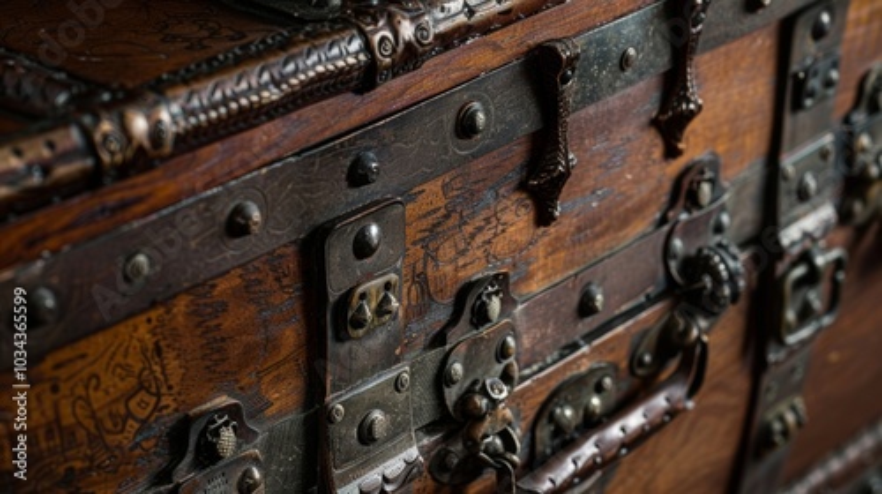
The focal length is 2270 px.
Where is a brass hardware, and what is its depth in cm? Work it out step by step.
Location: (558, 127)
Edges: (545, 224), (561, 39)
Apparent size = sqrt((561 - 545)^2 + (224 - 39)^2) = 186 px
Real size: about 8.8 cm
Depth = focal length * real size / apparent size = 2270 * 8.8 / 186 = 107.4 cm
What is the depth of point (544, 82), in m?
1.06
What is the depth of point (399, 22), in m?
0.99
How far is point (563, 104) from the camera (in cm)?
106.8
